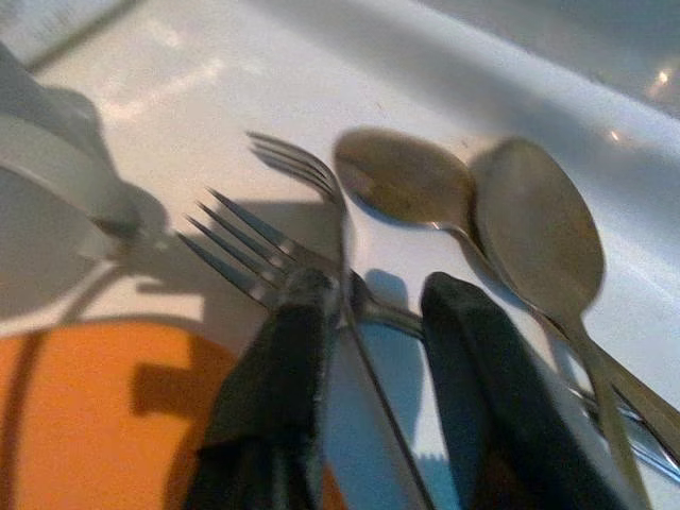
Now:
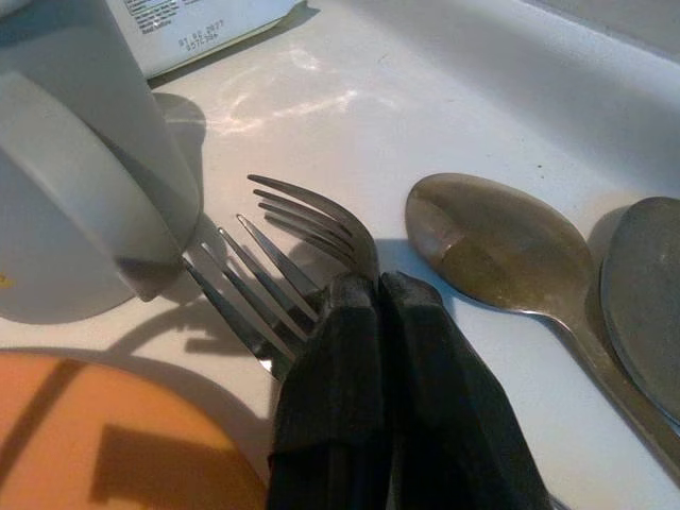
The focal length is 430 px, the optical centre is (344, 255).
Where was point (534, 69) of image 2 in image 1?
[359, 26]
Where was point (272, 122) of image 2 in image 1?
[151, 101]
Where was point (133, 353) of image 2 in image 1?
[87, 319]
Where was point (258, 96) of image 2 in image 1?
[131, 77]
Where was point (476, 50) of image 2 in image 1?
[313, 12]
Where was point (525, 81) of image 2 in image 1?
[354, 36]
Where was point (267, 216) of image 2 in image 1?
moved
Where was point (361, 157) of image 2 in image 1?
[237, 121]
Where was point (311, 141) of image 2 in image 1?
[191, 113]
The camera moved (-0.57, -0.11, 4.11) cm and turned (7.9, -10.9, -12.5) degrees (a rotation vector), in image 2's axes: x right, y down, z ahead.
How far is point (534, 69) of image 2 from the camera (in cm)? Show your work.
Same point in image 1: (359, 26)
Lens distortion: small
With the camera's turn undone = (359, 26) rotated by (-7.9, 10.9, 12.5) degrees = (481, 108)
Parallax in x = 481 − 534 = -53 px
Pixels from centre = 481 − 344 = 137 px
Depth = (focal length × move right − pixels from centre × move ahead) / parallax = (430 × (-0.57) − 137 × 4.11) / (-53) = (-245.1 − 563.07) / (-53) = -808.17 / (-53) = 15.2 cm
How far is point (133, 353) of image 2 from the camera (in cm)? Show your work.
Same point in image 1: (87, 319)
Lens distortion: small
With the camera's turn undone = (87, 319) rotated by (-7.9, 10.9, 12.5) degrees = (170, 327)
Parallax in x = 170 − 133 = 37 px
Pixels from centre = 170 − 344 = -174 px
Depth = (focal length × move right − pixels from centre × move ahead) / parallax = (430 × (-0.57) − (-174) × 4.11) / 37 = (-245.1 − (-715.14)) / 37 = 470.04 / 37 = 12.7 cm
